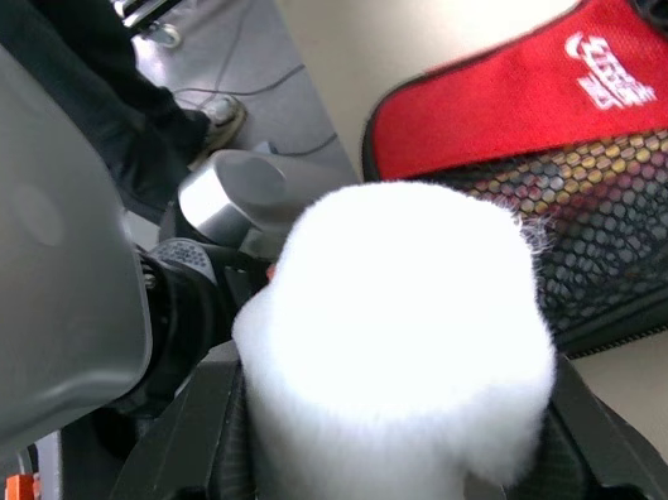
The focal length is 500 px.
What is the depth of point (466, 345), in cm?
6.7
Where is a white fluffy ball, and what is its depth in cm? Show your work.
Pixel: (404, 365)
Edges: (249, 414), (556, 365)
Size in the image = √((556 - 249)² + (414 - 365)²) = 311 px
Real size ≈ 4.6 cm
Depth = focal length · real size / size in the image = 500 · 4.6 / 311 = 7.4 cm
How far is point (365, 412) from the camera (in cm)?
6.9
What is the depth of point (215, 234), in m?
0.367
